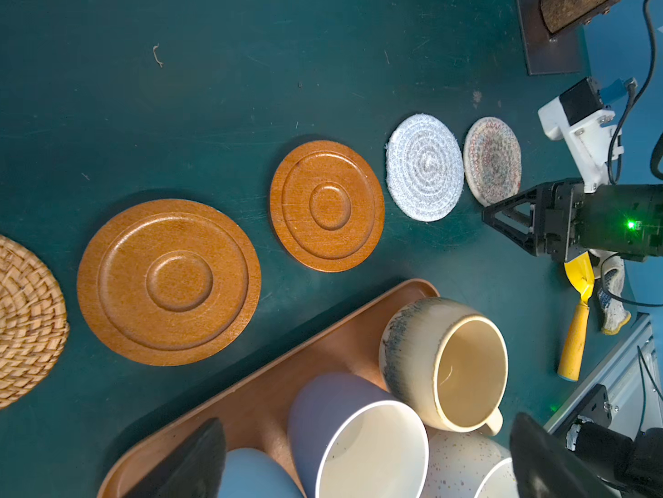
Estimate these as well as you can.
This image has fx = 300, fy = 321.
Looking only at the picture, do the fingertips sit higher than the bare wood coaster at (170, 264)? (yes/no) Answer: No.
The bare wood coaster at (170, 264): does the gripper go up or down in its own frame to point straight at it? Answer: Down.
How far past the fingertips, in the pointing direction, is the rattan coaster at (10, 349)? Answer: About 67 millimeters.
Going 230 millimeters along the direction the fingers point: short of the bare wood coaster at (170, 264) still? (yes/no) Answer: No.
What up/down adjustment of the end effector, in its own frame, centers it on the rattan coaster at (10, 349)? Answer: 45 millimeters down.
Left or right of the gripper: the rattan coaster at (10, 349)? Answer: Left.
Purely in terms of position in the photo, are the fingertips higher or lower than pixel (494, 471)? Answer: Higher.
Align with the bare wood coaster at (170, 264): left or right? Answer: Left.
